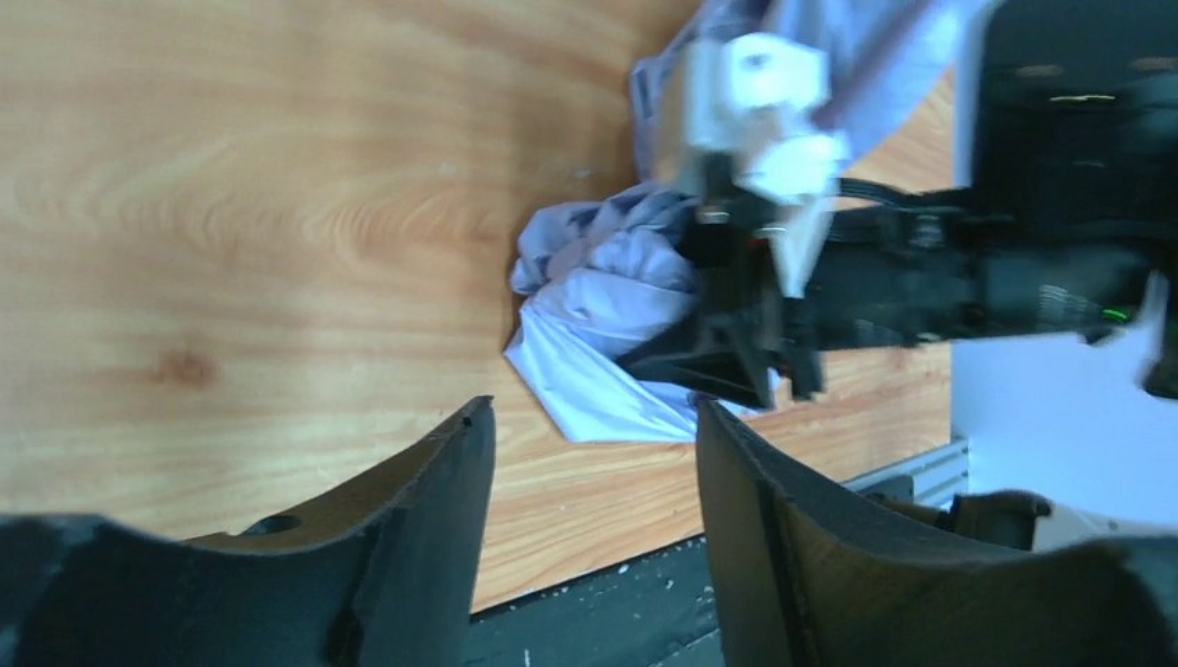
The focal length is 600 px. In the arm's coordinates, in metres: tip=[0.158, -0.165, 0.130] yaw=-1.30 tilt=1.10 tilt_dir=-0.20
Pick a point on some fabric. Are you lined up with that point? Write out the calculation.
Fabric: at (603, 274)
Going straight down, the gripper lands at: (384, 386)
Error right in the image ~ 0.066 m
Error up in the image ~ 0.046 m
Image right, in the arm's axes = (cos(yaw), sin(yaw)) = (cos(-1.30), sin(-1.30)) = (0.267, -0.964)
Image up, in the arm's axes = (-sin(yaw), cos(yaw)) = (0.964, 0.267)
Move = error right * image right + error up * image up = 0.066 * (0.267, -0.964) + 0.046 * (0.964, 0.267) = (0.062, -0.051) m
New position = tip + move = (0.158, -0.165) + (0.062, -0.051) = (0.220, -0.216) m
Distance to move = sqrt(0.062**2 + (-0.051)**2) = 0.080 m
Lined up (within 0.02 m)? 0.080 >= 0.02, so no
